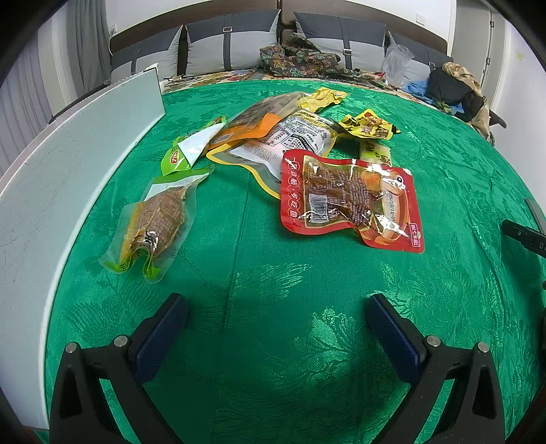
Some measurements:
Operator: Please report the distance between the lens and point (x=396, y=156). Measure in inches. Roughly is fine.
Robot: About 8 in
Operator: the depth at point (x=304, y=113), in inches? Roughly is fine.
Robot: About 8 in
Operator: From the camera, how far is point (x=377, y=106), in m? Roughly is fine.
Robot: About 0.33 m
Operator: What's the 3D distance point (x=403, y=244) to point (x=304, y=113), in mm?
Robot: About 174 mm
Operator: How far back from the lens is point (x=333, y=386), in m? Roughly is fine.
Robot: About 0.08 m
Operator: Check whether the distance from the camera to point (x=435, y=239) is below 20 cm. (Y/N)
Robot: Y
